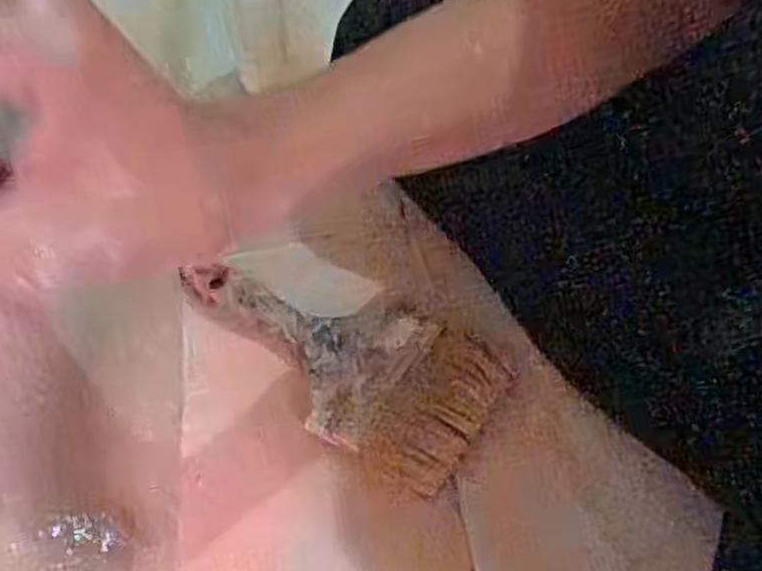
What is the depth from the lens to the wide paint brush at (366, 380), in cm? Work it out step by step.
Opposite edges: (185, 268), (470, 451)
Physical size parallel to the image plane ≈ 21.1 cm
Apparent size = √((470 − 185)² + (451 − 268)²) = 339 px
Focal length ≈ 760 px
Distance = focal length × physical size ÷ apparent size = 760 × 21.1 ÷ 339 = 47.3 cm
